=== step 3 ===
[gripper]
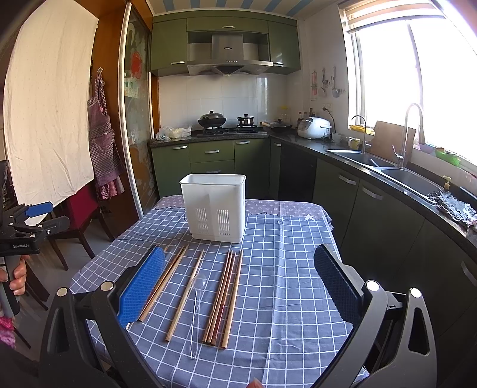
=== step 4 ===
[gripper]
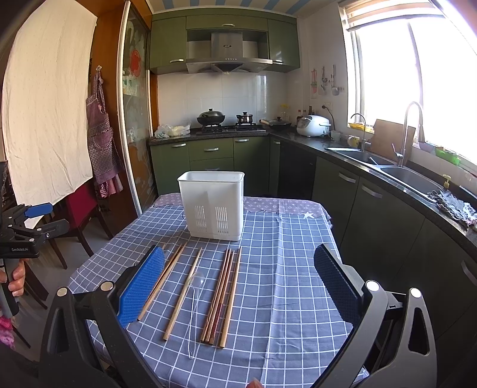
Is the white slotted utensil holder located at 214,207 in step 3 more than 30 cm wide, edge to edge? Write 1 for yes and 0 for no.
0
